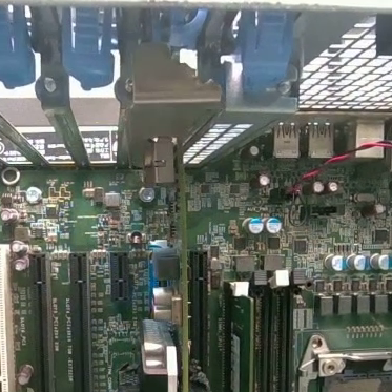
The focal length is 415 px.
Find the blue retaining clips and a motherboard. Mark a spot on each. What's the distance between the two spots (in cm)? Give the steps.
Blue retaining clips: at (89, 42), depth: about 9.2 cm
Motherboard: at (89, 209), depth: about 21.6 cm
Difference in the image plane: about 2.8 cm
Depth difference = 21.6 - 9.2 = 12.4 cm
Straight-line distance = sqrt(difference in the image plane^2 + depth difference^2) = sqrt(2.8^2 + 12.4^2) = 12.7 cm
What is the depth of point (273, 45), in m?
0.09
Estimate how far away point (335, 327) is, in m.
0.23
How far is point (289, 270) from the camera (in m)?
0.21
